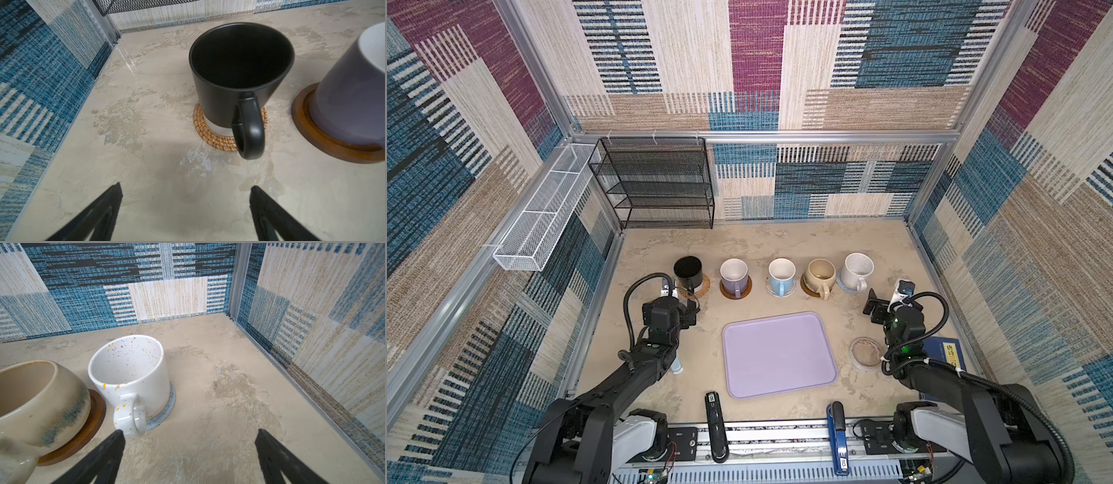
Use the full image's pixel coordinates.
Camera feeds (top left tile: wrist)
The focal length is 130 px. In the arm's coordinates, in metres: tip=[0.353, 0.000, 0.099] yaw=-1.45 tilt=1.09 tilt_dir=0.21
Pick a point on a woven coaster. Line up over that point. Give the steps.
Woven coaster: pixel (210, 137)
Where the gripper would land: (195, 204)
Error right in the picture ≈ 0.025 m
Error up in the picture ≈ 0.076 m
Picture right, in the arm's axes = (cos(yaw), sin(yaw)) = (cos(-1.45), sin(-1.45)) = (0.121, -0.993)
Picture up, in the arm's axes = (-sin(yaw), cos(yaw)) = (0.993, 0.121)
Move = error right * picture right + error up * picture up = 0.025 * (0.121, -0.993) + 0.076 * (0.993, 0.121) = (0.078, -0.016) m
Target = tip + move = (0.353, 0.000) + (0.078, -0.016) = (0.431, -0.016) m
Distance to move = sqrt(0.078^2 + (-0.016)^2) = 0.080 m
Lined up to begin with (within 0.02 m)? 0.080 >= 0.02, so no
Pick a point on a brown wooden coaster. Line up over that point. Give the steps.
Brown wooden coaster: pixel (325, 143)
Where the gripper would land: (195, 204)
Error right in the picture ≈ 0.156 m
Error up in the picture ≈ 0.053 m
Picture right, in the arm's axes = (cos(yaw), sin(yaw)) = (cos(-1.45), sin(-1.45)) = (0.121, -0.993)
Picture up, in the arm's axes = (-sin(yaw), cos(yaw)) = (0.993, 0.121)
Move = error right * picture right + error up * picture up = 0.156 * (0.121, -0.993) + 0.053 * (0.993, 0.121) = (0.072, -0.148) m
Target = tip + move = (0.353, 0.000) + (0.072, -0.148) = (0.425, -0.148) m
Distance to move = sqrt(0.072^2 + (-0.148)^2) = 0.165 m
Lined up to begin with (within 0.02 m)? 0.165 >= 0.02, so no
